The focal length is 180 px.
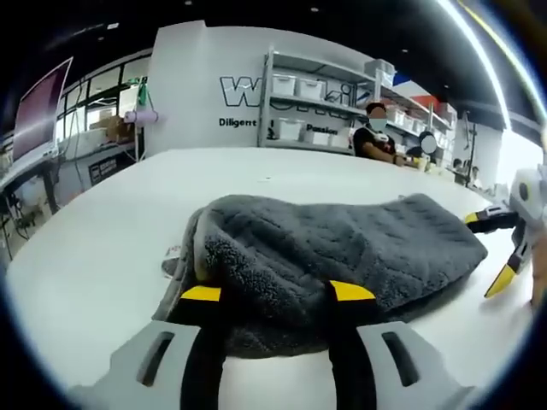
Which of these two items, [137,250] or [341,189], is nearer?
[137,250]

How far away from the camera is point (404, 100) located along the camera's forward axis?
220.2cm

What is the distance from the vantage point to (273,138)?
6.896 feet

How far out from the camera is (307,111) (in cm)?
247.5

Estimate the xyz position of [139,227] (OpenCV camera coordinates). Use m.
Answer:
(-0.180, 0.030, 0.187)

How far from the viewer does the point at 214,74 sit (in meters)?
1.954

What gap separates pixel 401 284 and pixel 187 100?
2.764m

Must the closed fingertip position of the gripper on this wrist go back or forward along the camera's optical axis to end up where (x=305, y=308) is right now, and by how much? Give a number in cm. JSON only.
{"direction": "back", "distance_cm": 3.6}

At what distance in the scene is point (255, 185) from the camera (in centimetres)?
36.2

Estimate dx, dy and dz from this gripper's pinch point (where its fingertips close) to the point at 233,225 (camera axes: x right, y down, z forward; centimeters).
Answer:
(-2.9, -3.5, 0.6)

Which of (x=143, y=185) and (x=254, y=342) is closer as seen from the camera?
(x=254, y=342)

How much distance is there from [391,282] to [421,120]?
460.7cm

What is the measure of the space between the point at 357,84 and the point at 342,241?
325.5 cm

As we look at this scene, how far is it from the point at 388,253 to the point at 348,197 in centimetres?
22.9

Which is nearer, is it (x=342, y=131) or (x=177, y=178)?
(x=177, y=178)

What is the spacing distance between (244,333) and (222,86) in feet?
8.975

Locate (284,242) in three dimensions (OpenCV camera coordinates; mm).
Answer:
(5, 26, 124)

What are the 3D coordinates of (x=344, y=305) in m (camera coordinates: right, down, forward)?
(0.034, 0.050, 0.076)

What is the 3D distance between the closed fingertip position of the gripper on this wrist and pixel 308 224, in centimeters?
5.2

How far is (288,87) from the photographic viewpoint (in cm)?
175.5

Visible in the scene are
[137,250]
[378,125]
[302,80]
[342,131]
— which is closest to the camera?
[137,250]

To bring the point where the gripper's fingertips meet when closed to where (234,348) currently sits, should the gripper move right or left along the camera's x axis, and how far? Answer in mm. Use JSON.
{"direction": "left", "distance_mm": 22}

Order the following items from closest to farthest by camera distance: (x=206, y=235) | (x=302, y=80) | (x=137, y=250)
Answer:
(x=206, y=235) < (x=137, y=250) < (x=302, y=80)

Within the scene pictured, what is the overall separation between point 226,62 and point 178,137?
1.288 metres

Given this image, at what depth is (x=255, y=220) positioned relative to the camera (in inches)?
5.42

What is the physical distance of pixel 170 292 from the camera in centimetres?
9.7

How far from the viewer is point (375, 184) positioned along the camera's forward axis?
0.463 metres
